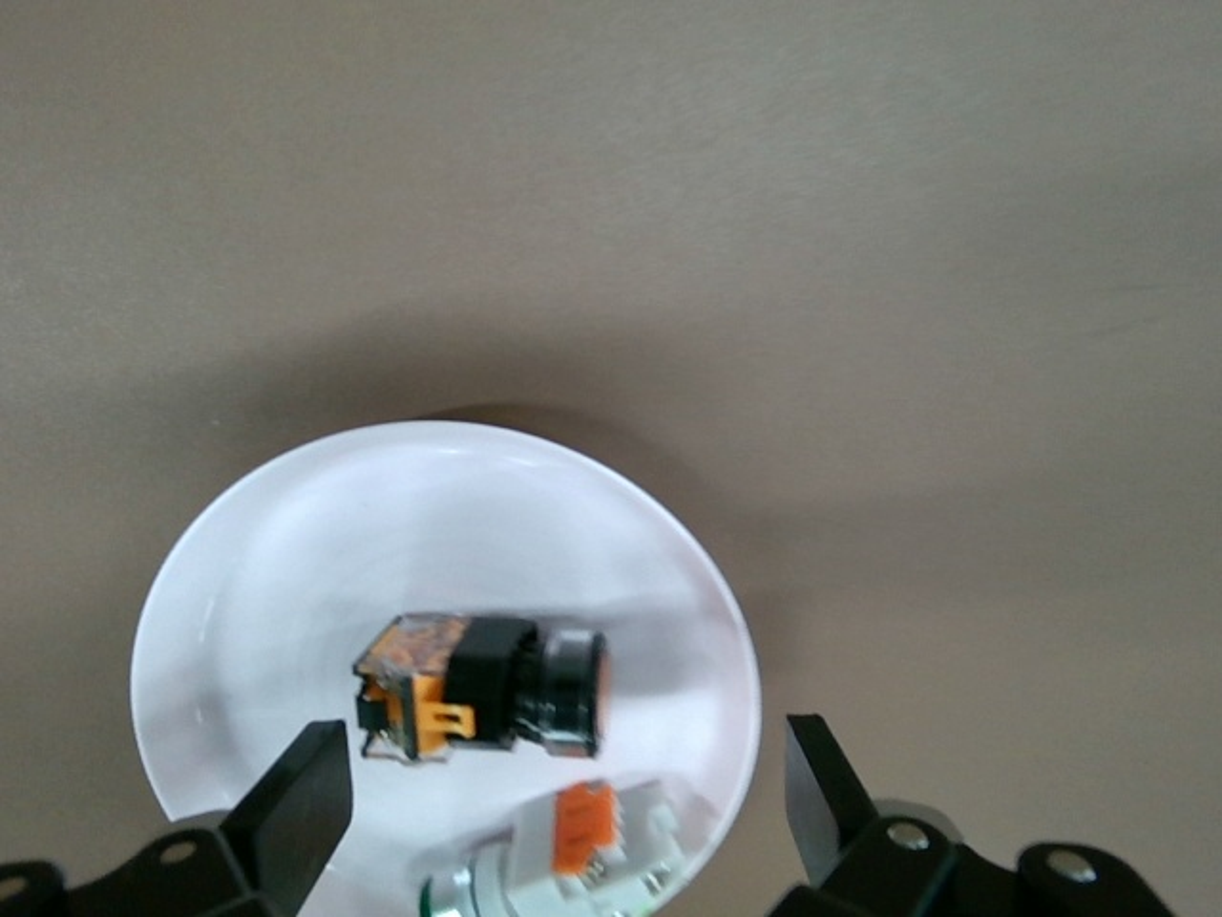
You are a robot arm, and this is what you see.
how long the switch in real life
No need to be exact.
Approximately 7 cm.

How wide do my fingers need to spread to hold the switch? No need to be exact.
Something like 4 cm.

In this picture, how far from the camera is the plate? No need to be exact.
Close to 22 cm.

